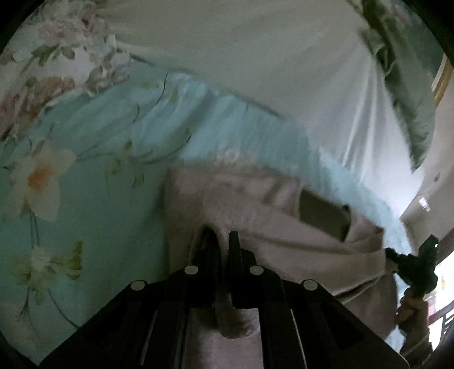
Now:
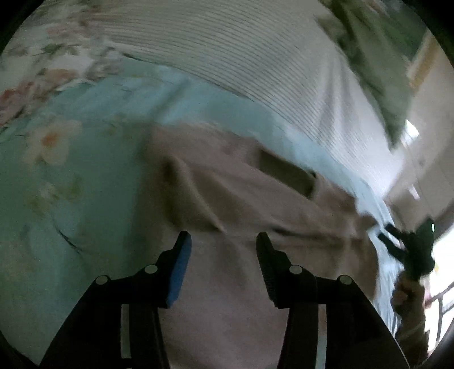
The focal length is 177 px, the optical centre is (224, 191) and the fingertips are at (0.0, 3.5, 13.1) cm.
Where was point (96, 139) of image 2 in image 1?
[95, 179]
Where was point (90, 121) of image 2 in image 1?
[87, 151]
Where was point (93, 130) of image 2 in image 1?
[90, 165]
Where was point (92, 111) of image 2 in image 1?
[90, 135]
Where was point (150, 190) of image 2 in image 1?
[175, 264]
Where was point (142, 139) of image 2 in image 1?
[158, 182]
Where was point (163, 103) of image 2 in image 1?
[182, 124]
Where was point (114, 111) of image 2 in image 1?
[117, 135]
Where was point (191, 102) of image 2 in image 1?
[217, 123]
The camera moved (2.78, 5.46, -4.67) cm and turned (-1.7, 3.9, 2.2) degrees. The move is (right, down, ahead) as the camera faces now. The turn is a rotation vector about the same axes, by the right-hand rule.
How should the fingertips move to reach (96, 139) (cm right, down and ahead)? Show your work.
Match in image 1: (95, 179)
Lens distortion: too large to triangulate
Estimated depth ≈ 16.5 cm
Right of the camera ≈ -15.4 cm
Down from the camera ≈ -6.3 cm
From the fingertips = (right, down, depth) - fingertips = (-15.4, -6.3, 16.5) - (0.0, 3.5, 13.1) = (-15.4, -9.8, 3.4) cm
Between the fingers? no
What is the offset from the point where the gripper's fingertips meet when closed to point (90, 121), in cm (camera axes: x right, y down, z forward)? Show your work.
Match in image 1: (87, 151)
Lens distortion: too large to triangulate
Estimated depth ≈ 17.2 cm
Right of the camera ≈ -17.7 cm
Down from the camera ≈ -9.4 cm
From the fingertips = (right, down, depth) - fingertips = (-17.7, -9.4, 17.2) - (0.0, 3.5, 13.1) = (-17.7, -12.9, 4.1) cm
Between the fingers? no
